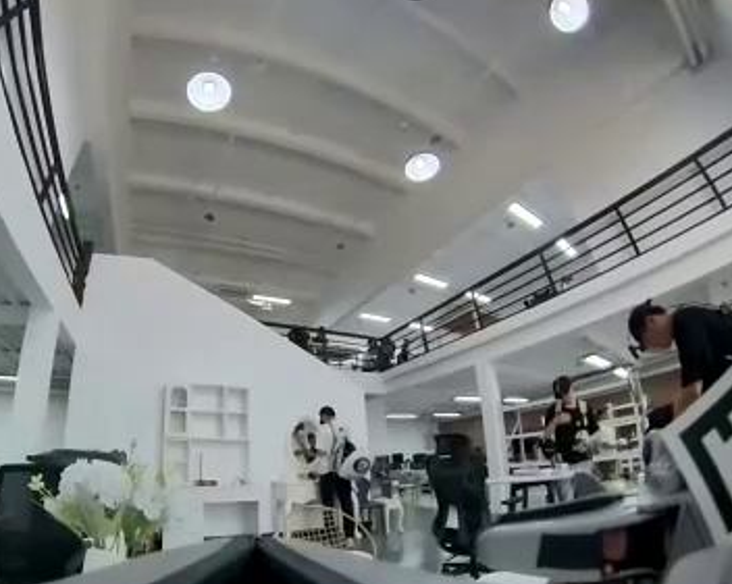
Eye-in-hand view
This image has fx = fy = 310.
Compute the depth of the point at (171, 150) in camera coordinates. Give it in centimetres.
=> 534.3
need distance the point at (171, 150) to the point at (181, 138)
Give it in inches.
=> 14.4
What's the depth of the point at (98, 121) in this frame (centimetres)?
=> 310.3
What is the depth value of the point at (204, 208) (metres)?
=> 6.655
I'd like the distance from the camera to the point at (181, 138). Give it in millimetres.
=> 5217
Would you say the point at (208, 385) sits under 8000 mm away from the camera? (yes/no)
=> yes
